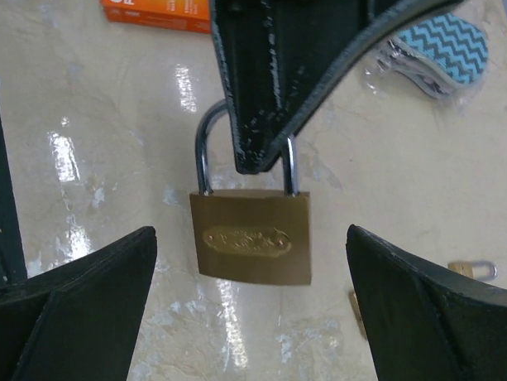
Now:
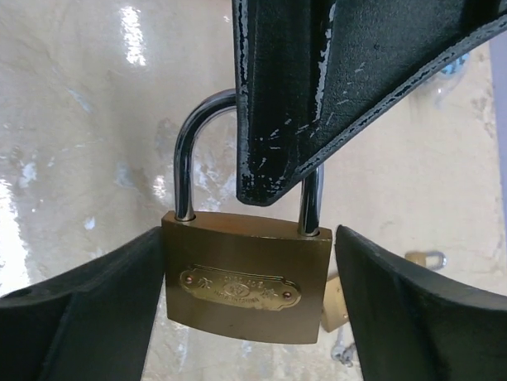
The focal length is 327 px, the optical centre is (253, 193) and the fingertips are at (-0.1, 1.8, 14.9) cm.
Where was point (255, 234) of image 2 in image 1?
[252, 197]
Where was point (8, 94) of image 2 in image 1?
[85, 137]
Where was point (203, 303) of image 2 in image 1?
[222, 256]
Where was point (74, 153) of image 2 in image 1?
[132, 179]
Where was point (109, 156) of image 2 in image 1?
[159, 179]
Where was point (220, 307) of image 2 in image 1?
[235, 258]
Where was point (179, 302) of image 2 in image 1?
[206, 257]
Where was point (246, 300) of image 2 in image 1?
[252, 250]
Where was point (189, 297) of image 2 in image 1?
[212, 252]
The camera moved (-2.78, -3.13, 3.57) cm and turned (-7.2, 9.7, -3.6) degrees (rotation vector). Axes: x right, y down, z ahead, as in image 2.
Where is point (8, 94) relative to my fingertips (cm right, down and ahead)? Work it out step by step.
Same point in image 1: (85, 137)
Lens distortion: small
Corrected for the turn = (85, 137) rotated by (7.2, -9.7, 3.6) degrees = (6, 70)
Disparity in y = 70 - 94 = -24 px
Pixels from centre = 70 - 193 = -123 px
Depth = (focal length * move down - pixels from centre * move ahead) / disparity = (327 * (-3.13) - (-123) * 3.57) / (-24) = (-1023.51 - (-439.11)) / (-24) = -584.4 / (-24) = 24.3 cm
Right of the camera ~ -18.6 cm
Down from the camera ~ -7.5 cm
From the fingertips = (right, down, depth) - fingertips = (-18.6, -7.5, 24.3) - (-0.1, 1.8, 14.9) = (-18.5, -9.3, 9.4) cm
Between the fingers? no
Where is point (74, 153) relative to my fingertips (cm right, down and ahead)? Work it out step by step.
Same point in image 1: (132, 179)
Lens distortion: small
Corrected for the turn = (132, 179) rotated by (7.2, -9.7, 3.6) degrees = (64, 124)
Disparity in y = 124 - 153 = -29 px
Pixels from centre = 124 - 193 = -69 px
Depth = (focal length * move down - pixels from centre * move ahead) / disparity = (327 * (-3.13) - (-69) * 3.57) / (-29) = (-1023.51 - (-246.33)) / (-29) = -777.18 / (-29) = 26.8 cm
Right of the camera ~ -14.9 cm
Down from the camera ~ -3.3 cm
From the fingertips = (right, down, depth) - fingertips = (-14.9, -3.3, 26.8) - (-0.1, 1.8, 14.9) = (-14.8, -5.1, 11.9) cm
Between the fingers? no
